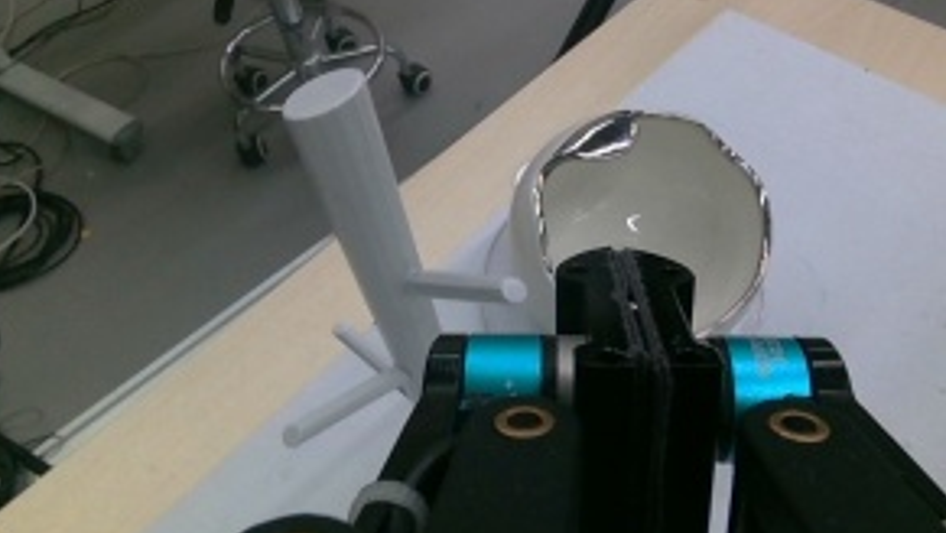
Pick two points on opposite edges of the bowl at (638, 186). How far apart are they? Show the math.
Actual size ≈ 13.2 cm
Edges: (512, 219), (768, 224)
Size in pixels = √((768 − 512)² + (224 − 219)²) = 256 px
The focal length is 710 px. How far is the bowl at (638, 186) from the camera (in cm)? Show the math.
Depth = focal length × actual size / size in pixels = 710 × 13.2 / 256 = 36.6 cm
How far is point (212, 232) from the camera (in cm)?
131.3
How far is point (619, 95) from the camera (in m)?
0.560
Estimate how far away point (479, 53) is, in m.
1.594
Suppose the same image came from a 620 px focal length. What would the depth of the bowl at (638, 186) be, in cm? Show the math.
Depth = focal length × actual size / size in pixels = 620 × 13.2 / 256 = 32.0 cm
